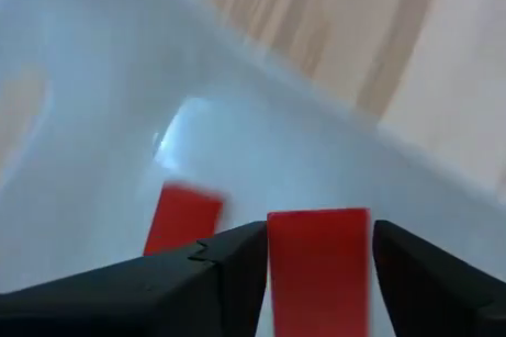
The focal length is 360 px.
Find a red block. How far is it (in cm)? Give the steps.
Location: (319, 244)
Endpoints: (272, 289), (368, 289)
Span in pixels = 368 − 272 = 96 px
True span ≈ 2.6 cm
Distance = focal length × true span ÷ span in pixels = 360 × 2.6 ÷ 96 = 9.8 cm
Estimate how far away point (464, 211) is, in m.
0.193
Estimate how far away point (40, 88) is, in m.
0.168
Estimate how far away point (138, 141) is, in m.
0.173
